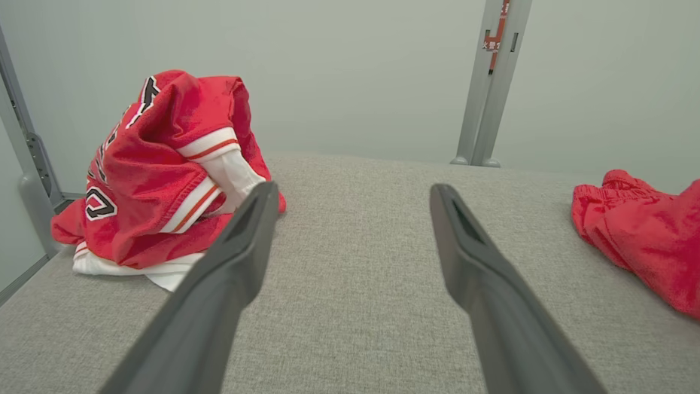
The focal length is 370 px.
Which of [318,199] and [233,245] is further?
[318,199]

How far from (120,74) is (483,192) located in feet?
2.481

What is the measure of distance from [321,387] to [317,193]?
209mm

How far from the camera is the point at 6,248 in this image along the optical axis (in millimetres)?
611

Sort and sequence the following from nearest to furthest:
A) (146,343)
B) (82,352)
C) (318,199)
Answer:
(146,343)
(82,352)
(318,199)

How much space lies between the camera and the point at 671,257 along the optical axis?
27.5 cm

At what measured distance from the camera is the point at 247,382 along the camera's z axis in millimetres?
223

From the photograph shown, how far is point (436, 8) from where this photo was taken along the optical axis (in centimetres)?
65.1

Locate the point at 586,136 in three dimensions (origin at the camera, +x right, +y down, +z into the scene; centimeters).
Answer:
(49.2, -12.6, 75.8)

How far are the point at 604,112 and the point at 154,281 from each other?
83.4 centimetres

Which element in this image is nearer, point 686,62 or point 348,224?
point 348,224

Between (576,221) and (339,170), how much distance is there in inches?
10.05

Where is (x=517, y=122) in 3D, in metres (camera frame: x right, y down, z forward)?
(0.346, -0.155, 0.754)

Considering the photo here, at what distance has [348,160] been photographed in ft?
1.581

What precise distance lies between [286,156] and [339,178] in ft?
0.318

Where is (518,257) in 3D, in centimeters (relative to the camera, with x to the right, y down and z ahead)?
(14.3, 5.1, 31.7)

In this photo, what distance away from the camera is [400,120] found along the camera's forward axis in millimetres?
766

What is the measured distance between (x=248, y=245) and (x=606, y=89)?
842 mm

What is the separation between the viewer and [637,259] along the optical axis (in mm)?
289

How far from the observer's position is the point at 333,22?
2.204ft

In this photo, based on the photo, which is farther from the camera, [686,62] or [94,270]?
[686,62]

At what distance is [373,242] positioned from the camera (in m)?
0.327

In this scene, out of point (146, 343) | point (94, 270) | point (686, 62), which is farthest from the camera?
point (686, 62)
